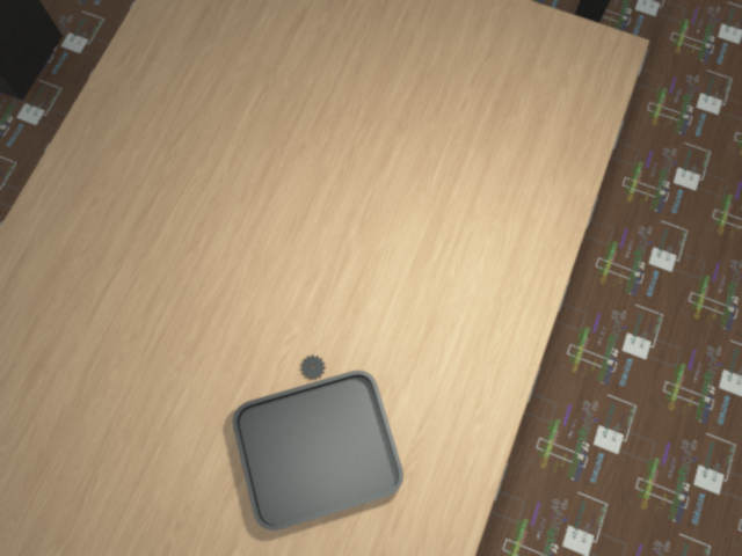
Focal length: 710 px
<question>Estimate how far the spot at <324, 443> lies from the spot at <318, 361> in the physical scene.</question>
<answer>12.7 centimetres.</answer>
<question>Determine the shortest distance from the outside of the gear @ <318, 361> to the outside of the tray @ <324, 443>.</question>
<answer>0.7 centimetres.</answer>
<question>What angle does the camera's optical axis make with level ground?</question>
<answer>73°.</answer>
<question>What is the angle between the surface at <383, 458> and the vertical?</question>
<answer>90°.</answer>
